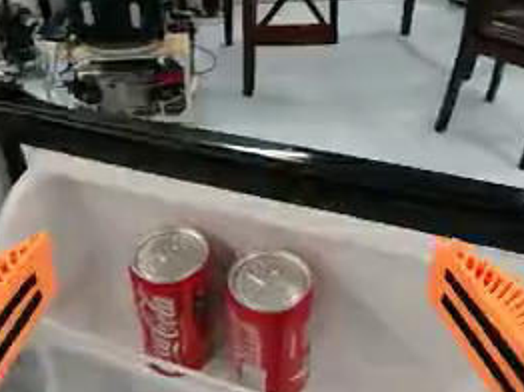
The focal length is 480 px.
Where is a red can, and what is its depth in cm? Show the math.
Pixel: (271, 283)
Edge pixels: (229, 325), (307, 325)
Size in pixels = 307 − 229 = 78 px
Real size ≈ 4.9 cm
Depth = focal length × real size ÷ size in pixels = 480 × 4.9 ÷ 78 = 30.2 cm
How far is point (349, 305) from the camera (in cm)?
32.4
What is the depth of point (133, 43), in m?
1.653
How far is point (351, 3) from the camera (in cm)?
366.9
